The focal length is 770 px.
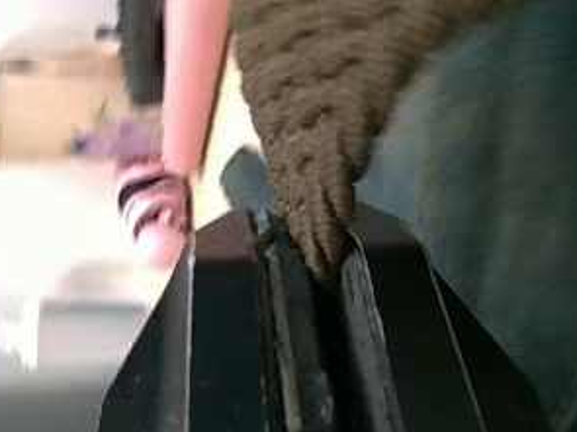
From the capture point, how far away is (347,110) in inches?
3.00

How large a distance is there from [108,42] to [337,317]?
660 mm

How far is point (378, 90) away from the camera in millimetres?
76

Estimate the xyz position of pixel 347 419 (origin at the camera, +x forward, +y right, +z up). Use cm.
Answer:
(6.5, 0.5, -1.7)

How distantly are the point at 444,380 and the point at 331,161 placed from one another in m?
0.025

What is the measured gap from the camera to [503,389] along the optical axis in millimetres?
63

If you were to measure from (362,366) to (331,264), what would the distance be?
1.2 centimetres

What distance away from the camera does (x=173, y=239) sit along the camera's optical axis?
644mm

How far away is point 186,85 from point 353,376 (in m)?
0.511

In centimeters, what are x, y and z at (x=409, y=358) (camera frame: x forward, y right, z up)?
(6.3, 1.0, -1.2)

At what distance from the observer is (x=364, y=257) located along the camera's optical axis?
0.233 feet

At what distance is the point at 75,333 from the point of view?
0.840 m

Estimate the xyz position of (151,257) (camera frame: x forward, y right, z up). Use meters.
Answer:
(0.654, -0.119, -0.034)

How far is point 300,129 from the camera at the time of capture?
0.078 metres

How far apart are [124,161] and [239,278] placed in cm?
64.8

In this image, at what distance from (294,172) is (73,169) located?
0.745 meters

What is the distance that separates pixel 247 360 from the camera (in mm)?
62

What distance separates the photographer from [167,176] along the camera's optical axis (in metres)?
0.678
